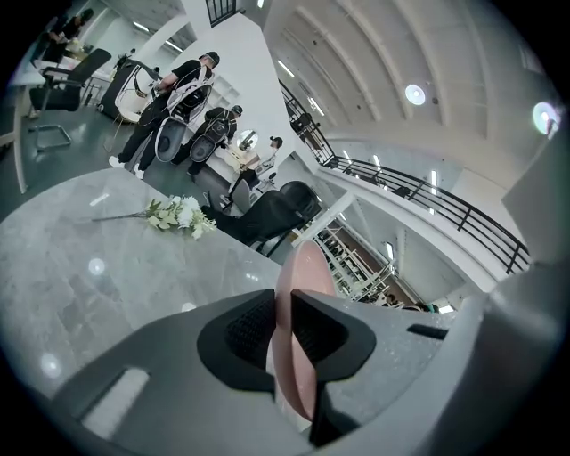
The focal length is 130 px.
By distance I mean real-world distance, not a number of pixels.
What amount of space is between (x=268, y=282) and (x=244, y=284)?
143 mm

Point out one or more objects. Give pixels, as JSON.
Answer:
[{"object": "plate", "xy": [302, 275]}]

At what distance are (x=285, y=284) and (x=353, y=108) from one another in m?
6.723

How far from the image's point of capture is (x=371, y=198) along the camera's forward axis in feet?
10.023

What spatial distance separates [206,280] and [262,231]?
0.622m

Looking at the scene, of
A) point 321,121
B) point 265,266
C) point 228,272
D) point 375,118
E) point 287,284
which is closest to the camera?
point 287,284

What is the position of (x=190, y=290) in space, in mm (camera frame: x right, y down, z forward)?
(-230, 164, 272)

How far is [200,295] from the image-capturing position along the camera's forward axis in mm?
287

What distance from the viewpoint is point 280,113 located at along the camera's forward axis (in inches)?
106.64

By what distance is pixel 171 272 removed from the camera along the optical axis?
0.261m

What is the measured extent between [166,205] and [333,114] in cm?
686.4

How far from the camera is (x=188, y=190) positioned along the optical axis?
6.011 ft

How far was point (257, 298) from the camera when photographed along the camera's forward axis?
0.283 ft

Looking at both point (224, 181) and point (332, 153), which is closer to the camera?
point (224, 181)

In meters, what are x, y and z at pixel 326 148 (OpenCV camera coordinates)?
(1.800, -3.217, 5.071)

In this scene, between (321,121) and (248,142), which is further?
(321,121)

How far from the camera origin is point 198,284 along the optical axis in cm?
30.2

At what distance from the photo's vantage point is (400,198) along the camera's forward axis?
2.478m
